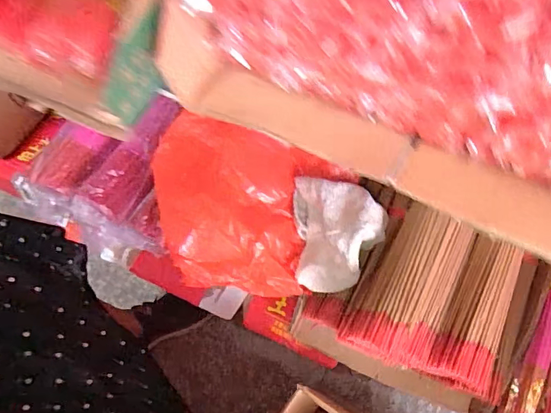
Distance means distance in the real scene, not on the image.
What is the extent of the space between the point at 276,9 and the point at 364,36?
1.70 inches

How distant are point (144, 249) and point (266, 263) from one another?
0.319 meters

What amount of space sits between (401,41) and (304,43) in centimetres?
5.4

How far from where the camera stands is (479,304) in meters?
0.530

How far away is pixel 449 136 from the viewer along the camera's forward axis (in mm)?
213

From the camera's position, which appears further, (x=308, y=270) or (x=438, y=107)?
(x=308, y=270)

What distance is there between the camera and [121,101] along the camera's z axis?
0.255 metres

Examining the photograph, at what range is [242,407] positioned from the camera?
2.766 ft

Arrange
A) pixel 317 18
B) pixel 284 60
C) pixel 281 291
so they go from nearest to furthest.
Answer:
pixel 317 18, pixel 284 60, pixel 281 291

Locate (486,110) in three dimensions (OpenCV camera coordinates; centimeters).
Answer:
(9.6, -4.4, 18.0)

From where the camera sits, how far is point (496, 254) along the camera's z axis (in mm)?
531

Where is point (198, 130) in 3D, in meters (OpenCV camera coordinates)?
(-0.108, -0.110, 0.643)

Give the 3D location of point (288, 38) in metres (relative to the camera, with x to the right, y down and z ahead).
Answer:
(0.008, -0.083, 0.214)

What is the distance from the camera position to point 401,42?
0.176 metres

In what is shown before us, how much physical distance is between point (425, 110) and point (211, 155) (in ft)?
1.501

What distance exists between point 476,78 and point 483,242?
0.430 m

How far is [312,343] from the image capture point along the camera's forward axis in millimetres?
668

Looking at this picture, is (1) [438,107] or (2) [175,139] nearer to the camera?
(1) [438,107]

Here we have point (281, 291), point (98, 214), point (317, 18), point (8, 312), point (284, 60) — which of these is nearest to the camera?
point (317, 18)

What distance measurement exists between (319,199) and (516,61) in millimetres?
439

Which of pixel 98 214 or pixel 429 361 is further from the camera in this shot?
pixel 98 214

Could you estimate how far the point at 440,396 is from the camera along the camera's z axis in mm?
598

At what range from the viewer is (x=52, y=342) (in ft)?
1.653
